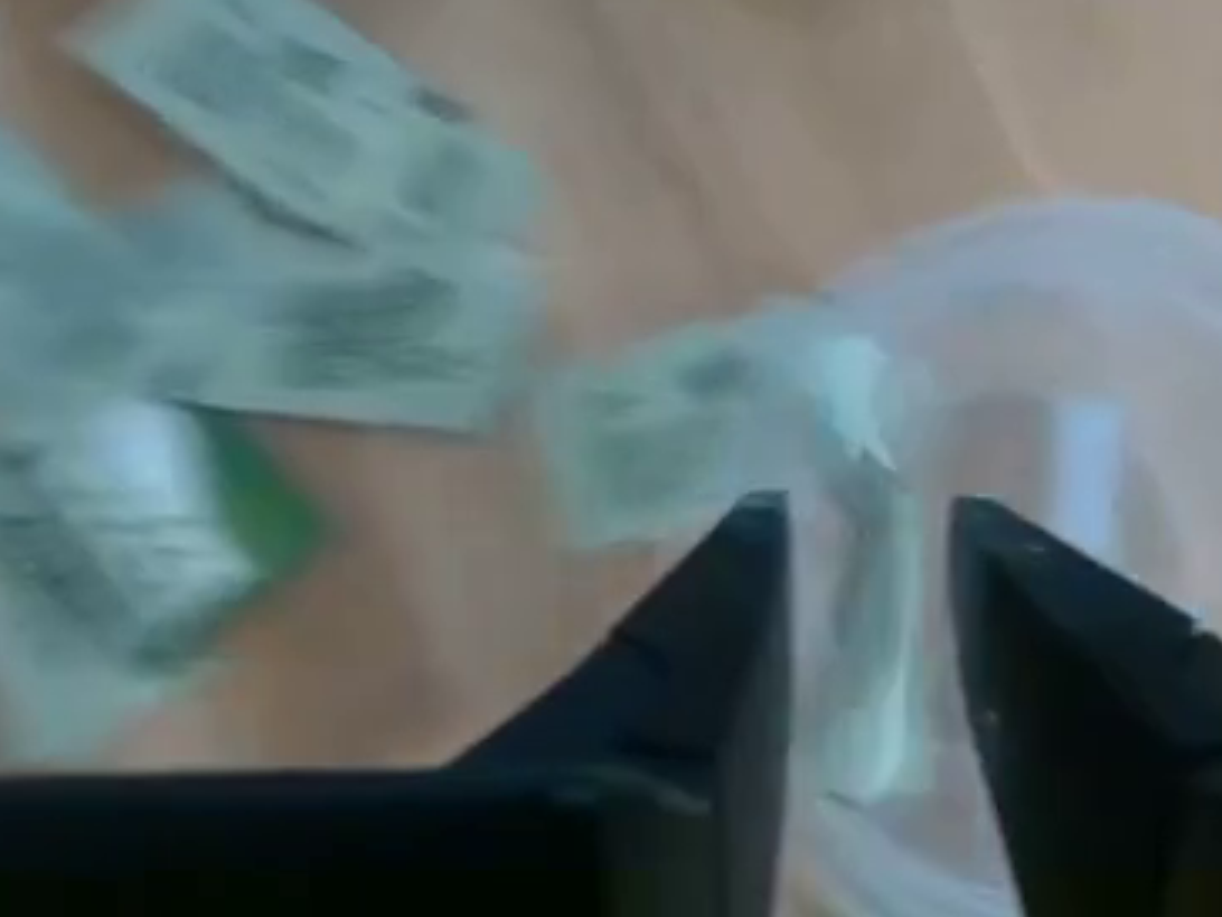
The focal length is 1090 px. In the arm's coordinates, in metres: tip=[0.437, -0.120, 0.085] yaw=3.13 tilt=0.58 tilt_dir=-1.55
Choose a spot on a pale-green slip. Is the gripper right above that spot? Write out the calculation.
Pale-green slip: pixel (847, 431)
Spot straight below the gripper: (842, 559)
Error right in the image ~ 0.002 m
Error up in the image ~ 0.023 m
Image right, in the arm's axes = (cos(yaw), sin(yaw)) = (cos(3.13), sin(3.13)) = (-1.000, 0.012)
Image up, in the arm's axes = (-sin(yaw), cos(yaw)) = (-0.012, -1.000)
Move = error right * image right + error up * image up = 0.002 * (-1.000, 0.012) + 0.023 * (-0.012, -1.000) = (-0.002, -0.023) m
Goal = tip + move = (0.437, -0.120) + (-0.002, -0.023) = (0.435, -0.143) m
Length of the move = sqrt((-0.002)**2 + (-0.023)**2) = 0.023 m
Lined up (within 0.02 m)? 0.023 >= 0.02, so no
